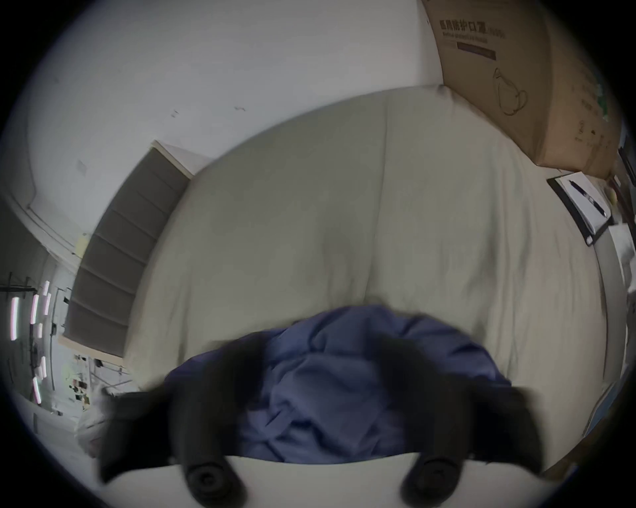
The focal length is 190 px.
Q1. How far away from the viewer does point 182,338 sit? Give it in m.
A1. approx. 0.35 m

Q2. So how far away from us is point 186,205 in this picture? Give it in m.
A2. approx. 0.75 m

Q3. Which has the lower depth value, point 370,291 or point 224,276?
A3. point 370,291

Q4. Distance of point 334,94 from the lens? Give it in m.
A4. approx. 0.62 m

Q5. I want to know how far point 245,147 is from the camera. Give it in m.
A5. approx. 0.72 m

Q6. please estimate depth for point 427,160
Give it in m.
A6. approx. 0.28 m

